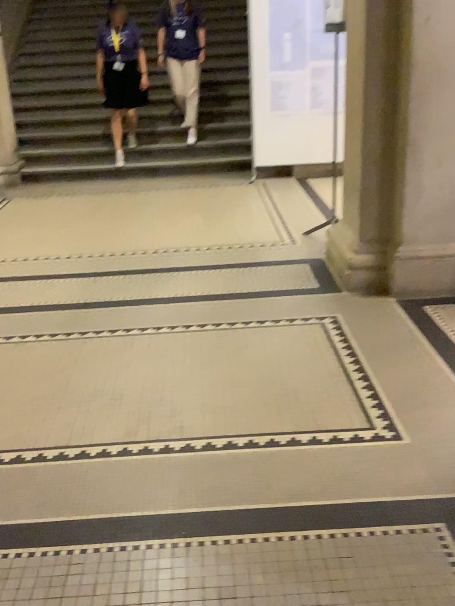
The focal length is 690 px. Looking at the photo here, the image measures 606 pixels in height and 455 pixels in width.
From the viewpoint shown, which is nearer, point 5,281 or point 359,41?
point 359,41

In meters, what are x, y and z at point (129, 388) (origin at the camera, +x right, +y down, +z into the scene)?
(-0.44, 0.38, 3.10)

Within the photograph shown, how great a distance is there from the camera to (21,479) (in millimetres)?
2464

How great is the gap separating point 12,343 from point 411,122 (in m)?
2.42

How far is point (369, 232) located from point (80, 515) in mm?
2479

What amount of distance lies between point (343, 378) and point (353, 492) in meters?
0.82

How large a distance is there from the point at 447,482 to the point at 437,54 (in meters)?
2.26

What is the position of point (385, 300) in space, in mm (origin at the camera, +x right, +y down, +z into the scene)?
(899, -12, 3968)

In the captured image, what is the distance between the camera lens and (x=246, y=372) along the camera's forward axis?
10.5 feet

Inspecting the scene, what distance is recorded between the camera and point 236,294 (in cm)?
419

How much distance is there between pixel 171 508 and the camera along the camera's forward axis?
7.51ft

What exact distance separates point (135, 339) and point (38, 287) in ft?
3.74

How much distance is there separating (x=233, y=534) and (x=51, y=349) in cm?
173

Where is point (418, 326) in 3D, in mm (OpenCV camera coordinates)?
(983, 123, 3606)

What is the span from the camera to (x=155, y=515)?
88.7 inches

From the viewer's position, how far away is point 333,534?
7.01 ft

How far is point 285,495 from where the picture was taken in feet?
7.64

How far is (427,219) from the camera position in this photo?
12.7 ft

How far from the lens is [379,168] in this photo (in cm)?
394
